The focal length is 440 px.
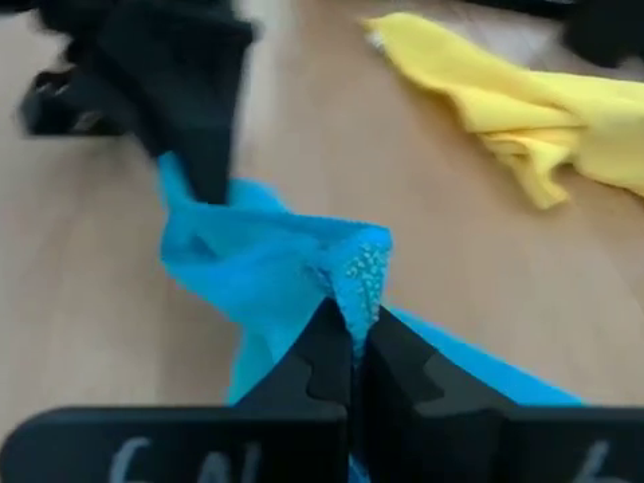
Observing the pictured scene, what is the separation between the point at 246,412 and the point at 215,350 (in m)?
0.169

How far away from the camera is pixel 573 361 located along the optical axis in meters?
0.239

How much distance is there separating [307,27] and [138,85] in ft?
0.841

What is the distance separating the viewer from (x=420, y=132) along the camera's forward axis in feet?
1.088

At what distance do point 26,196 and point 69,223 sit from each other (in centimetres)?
2.8

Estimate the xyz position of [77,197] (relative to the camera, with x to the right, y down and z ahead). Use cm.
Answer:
(-12.9, -2.3, 22.7)

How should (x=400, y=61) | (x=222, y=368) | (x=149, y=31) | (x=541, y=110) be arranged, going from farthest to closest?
(x=400, y=61) > (x=541, y=110) > (x=222, y=368) > (x=149, y=31)

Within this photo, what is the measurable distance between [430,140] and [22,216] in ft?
0.870

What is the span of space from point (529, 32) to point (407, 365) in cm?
55.0

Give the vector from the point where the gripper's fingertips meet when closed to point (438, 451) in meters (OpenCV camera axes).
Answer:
(0.004, 0.004, -0.063)

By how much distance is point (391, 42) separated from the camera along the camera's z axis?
38.1 centimetres

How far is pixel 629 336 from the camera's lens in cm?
25.9

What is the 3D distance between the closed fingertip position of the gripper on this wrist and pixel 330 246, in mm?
20

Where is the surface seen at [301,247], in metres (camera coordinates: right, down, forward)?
(-0.006, 0.002, 0.127)

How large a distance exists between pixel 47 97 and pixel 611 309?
0.335 metres

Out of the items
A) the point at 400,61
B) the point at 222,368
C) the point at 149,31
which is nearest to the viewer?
the point at 149,31

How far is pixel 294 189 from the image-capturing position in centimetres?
26.6

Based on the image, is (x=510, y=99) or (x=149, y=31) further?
(x=510, y=99)

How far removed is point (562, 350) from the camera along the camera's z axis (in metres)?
0.241

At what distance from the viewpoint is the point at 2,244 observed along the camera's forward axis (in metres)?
0.202

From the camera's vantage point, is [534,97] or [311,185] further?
[534,97]

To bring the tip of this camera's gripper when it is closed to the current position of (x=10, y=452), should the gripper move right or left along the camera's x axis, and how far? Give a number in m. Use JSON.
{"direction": "left", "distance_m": 0.036}

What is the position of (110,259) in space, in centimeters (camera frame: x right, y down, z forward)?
(-10.3, 0.9, 21.1)

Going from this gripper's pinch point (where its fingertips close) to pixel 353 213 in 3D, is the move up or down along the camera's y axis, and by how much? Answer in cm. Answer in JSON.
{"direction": "up", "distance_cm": 3.5}

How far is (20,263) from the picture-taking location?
199 millimetres

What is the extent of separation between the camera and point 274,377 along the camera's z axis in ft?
0.215

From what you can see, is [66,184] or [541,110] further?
[541,110]
